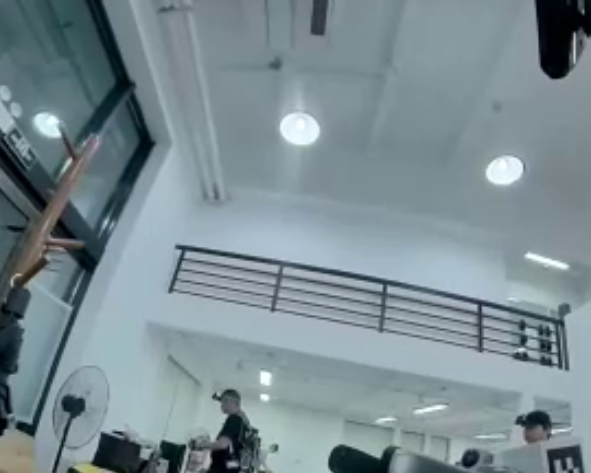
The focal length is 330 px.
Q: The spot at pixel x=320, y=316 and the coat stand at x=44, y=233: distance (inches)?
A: 157.2in.
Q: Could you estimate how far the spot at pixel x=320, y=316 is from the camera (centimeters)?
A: 429.6cm.
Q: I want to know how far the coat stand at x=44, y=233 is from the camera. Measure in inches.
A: 21.2in.
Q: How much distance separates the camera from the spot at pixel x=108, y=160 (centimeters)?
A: 344.2cm.
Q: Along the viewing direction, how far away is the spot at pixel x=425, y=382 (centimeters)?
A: 406.6cm.
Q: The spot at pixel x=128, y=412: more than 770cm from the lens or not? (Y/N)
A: N.
